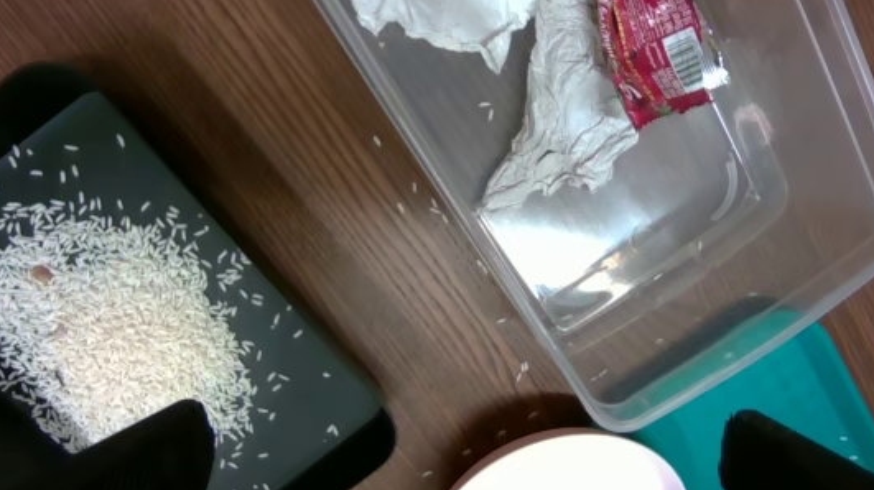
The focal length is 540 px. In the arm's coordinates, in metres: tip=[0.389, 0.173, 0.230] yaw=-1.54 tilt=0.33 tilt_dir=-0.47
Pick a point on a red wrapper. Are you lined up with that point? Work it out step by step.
Red wrapper: pixel (649, 12)
Going straight down, the gripper lands at: (405, 231)
Error right in the image ≈ 0.126 m
Error up in the image ≈ 0.121 m
Image right, in the arm's axes = (cos(yaw), sin(yaw)) = (cos(-1.54), sin(-1.54)) = (0.031, -1.000)
Image up, in the arm's axes = (-sin(yaw), cos(yaw)) = (1.000, 0.031)
Move = error right × image right + error up × image up = 0.126 × (0.031, -1.000) + 0.121 × (1.000, 0.031) = (0.125, -0.122) m
Goal = tip + move = (0.389, 0.173) + (0.125, -0.122) = (0.514, 0.051) m
Distance to move = √(0.125² + (-0.122)²) = 0.175 m
Lined up (within 0.02 m)? 0.175 ≥ 0.02, so no
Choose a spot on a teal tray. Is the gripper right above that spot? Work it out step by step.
Teal tray: pixel (794, 387)
Going straight down, the gripper lands at: (405, 231)
Error right in the image ≈ 0.275 m
Error up in the image ≈ -0.116 m
Image right, in the arm's axes = (cos(yaw), sin(yaw)) = (cos(-1.54), sin(-1.54)) = (0.031, -1.000)
Image up, in the arm's axes = (-sin(yaw), cos(yaw)) = (1.000, 0.031)
Move = error right × image right + error up × image up = 0.275 × (0.031, -1.000) + (-0.116) × (1.000, 0.031) = (-0.107, -0.279) m
Goal = tip + move = (0.389, 0.173) + (-0.107, -0.279) = (0.282, -0.106) m
Distance to move = √((-0.107)² + (-0.279)²) = 0.299 m
Lined up (within 0.02 m)? 0.299 ≥ 0.02, so no
